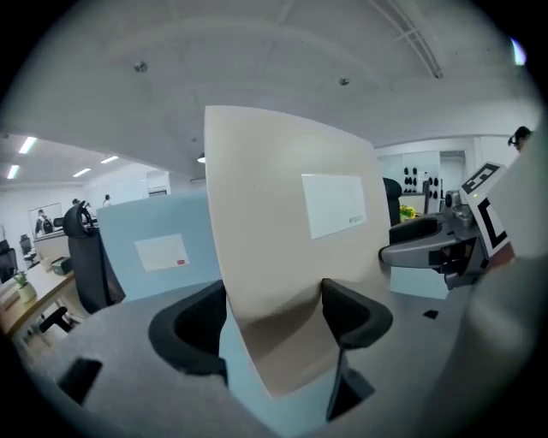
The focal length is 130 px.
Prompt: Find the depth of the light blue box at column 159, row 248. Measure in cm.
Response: 16.5 cm

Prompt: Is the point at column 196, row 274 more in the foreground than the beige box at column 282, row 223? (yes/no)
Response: no

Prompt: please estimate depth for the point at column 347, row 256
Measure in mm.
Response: 101 mm

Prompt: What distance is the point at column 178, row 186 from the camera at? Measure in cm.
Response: 478.3 cm

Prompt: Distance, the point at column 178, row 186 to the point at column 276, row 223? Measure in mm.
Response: 6376 mm

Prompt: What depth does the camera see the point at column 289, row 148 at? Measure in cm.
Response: 8.9 cm

